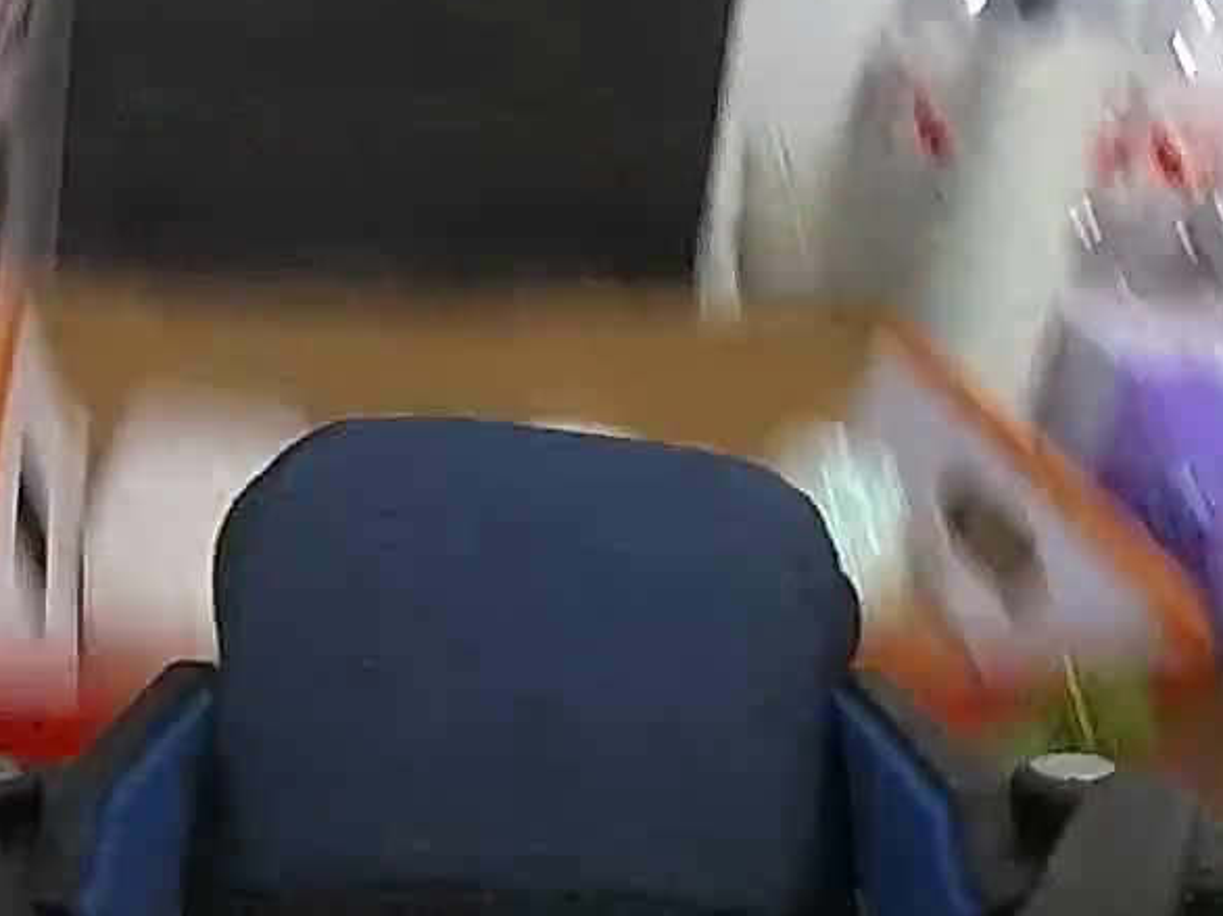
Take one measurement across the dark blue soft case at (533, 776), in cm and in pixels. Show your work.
Physical span ≈ 5.2 cm
Edge pixels: (207, 774), (839, 778)
Apparent span = √((839 - 207)² + (778 - 774)²) = 632 px
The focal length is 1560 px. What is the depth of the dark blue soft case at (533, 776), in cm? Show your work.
Depth = focal length × physical span / apparent span = 1560 × 5.2 / 632 = 12.8 cm
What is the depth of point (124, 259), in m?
0.589
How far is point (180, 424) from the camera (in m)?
0.519
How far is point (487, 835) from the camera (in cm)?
11.5
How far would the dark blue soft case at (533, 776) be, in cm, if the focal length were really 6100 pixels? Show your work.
Depth = focal length × physical span / apparent span = 6100 × 5.2 / 632 = 50.2 cm
